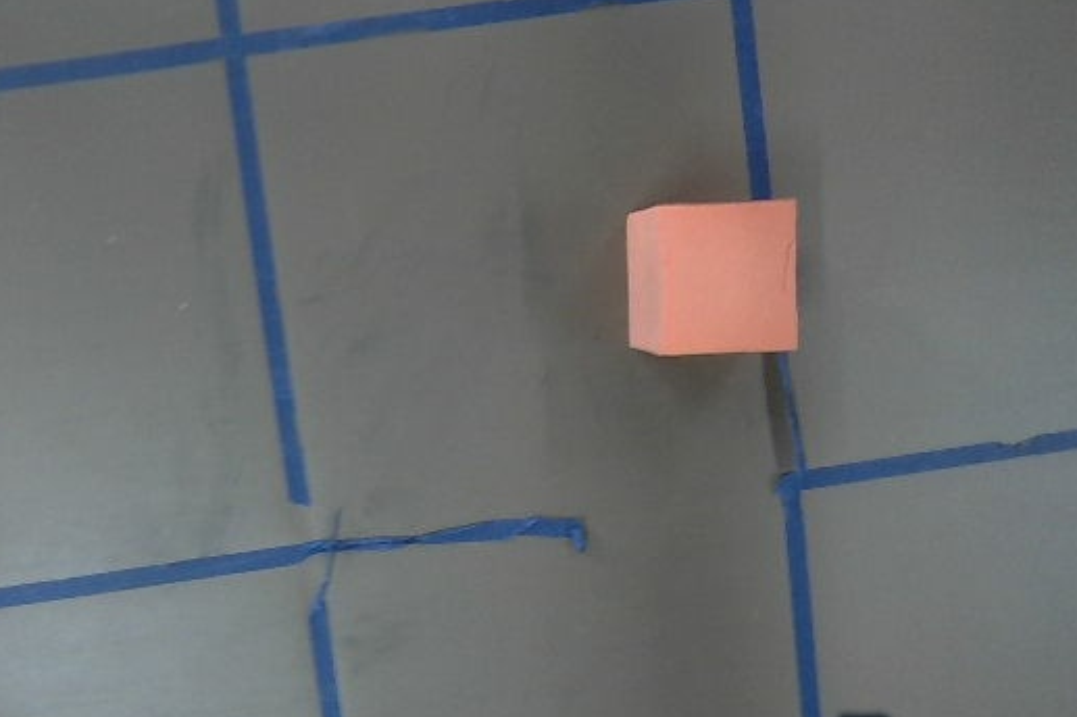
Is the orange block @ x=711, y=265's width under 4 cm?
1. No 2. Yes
1
